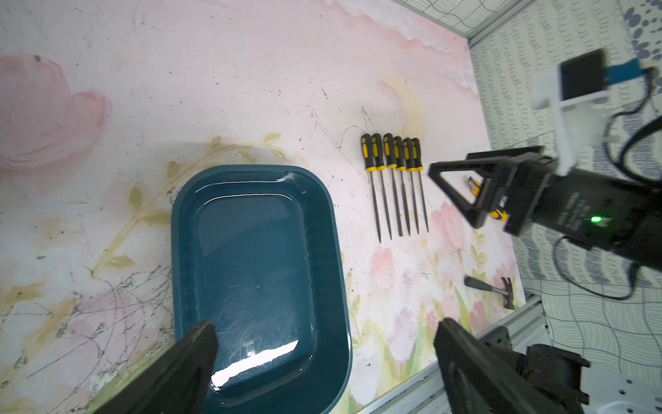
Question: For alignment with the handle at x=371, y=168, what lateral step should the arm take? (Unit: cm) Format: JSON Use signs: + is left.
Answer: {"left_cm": -7.8}

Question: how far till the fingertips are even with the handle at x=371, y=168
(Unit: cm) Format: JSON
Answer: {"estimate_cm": 32.2}

